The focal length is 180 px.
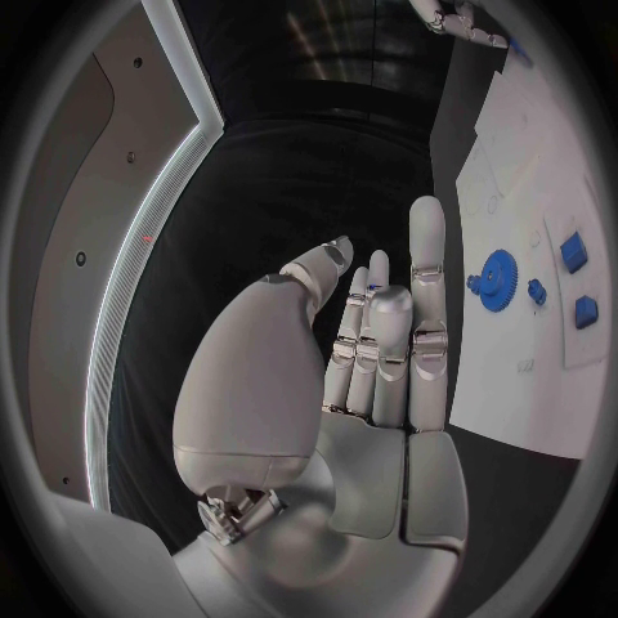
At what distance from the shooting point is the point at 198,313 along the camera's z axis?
71.2 centimetres

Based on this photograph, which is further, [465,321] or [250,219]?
[250,219]

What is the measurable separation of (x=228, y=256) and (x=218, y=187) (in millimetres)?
497

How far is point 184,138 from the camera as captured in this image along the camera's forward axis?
952 millimetres

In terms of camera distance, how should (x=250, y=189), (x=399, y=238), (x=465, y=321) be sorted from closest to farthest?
(x=465, y=321) < (x=399, y=238) < (x=250, y=189)

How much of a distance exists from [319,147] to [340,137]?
137 millimetres

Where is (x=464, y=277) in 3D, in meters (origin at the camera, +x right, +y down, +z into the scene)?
(0.254, -0.043, 0.223)

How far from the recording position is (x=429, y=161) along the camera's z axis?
69.4 centimetres

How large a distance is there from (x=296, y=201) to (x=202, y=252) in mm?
526

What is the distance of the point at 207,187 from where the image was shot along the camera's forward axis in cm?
94.8

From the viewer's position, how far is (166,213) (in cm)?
98.5

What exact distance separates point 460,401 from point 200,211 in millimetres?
1285

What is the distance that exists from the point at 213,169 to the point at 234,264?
799mm

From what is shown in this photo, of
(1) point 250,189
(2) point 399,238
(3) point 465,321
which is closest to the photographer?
(3) point 465,321

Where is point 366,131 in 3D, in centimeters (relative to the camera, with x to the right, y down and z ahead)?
(32.1, -82.3, 78.6)

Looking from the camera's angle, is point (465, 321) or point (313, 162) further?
point (313, 162)

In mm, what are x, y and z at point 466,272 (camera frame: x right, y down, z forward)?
(250, -48, 212)

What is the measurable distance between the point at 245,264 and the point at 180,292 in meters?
0.406

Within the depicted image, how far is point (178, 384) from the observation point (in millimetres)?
649

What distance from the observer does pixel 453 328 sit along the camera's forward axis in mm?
236

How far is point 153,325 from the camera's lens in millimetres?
759

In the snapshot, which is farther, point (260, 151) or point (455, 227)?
point (260, 151)

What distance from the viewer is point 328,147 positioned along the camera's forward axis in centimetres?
80.2
